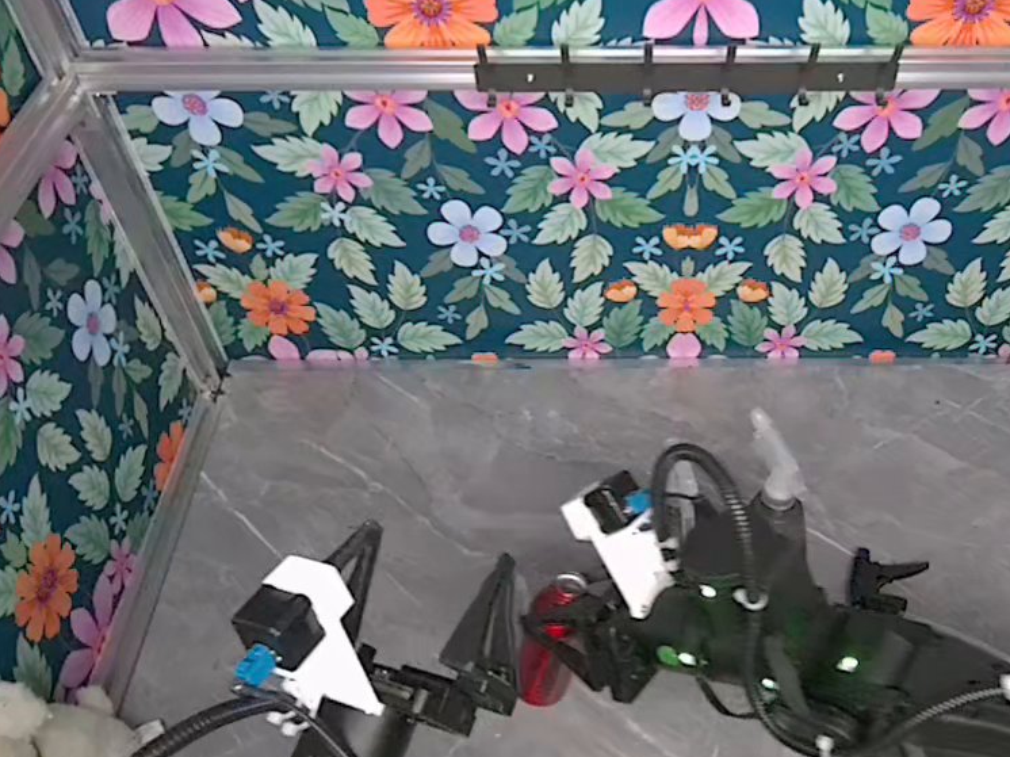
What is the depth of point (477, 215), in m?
1.106
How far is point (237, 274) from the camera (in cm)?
116.5
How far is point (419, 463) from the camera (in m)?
1.138
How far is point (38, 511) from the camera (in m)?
0.947
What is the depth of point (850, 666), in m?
0.585
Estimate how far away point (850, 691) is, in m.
0.584
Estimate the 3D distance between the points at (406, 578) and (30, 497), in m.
0.359
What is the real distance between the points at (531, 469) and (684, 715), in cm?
34.6
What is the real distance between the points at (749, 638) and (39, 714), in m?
0.571
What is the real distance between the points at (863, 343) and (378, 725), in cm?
88.3
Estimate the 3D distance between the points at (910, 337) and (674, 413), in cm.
31.9
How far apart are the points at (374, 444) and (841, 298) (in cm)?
58.3
